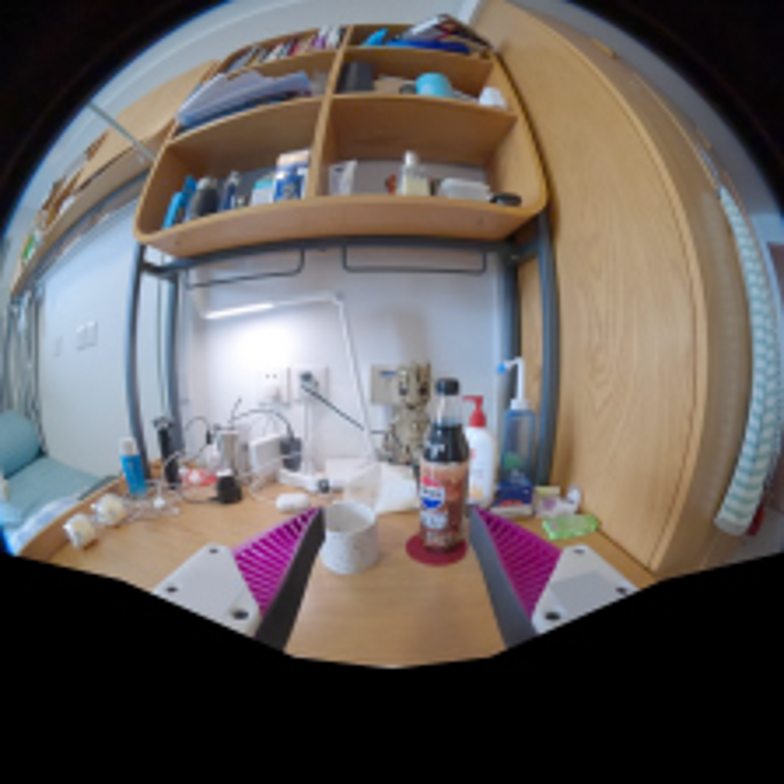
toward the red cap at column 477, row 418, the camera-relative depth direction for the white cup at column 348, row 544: farther
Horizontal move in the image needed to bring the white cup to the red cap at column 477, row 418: right.
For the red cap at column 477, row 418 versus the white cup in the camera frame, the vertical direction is up.
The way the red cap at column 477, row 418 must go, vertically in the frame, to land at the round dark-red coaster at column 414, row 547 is down.
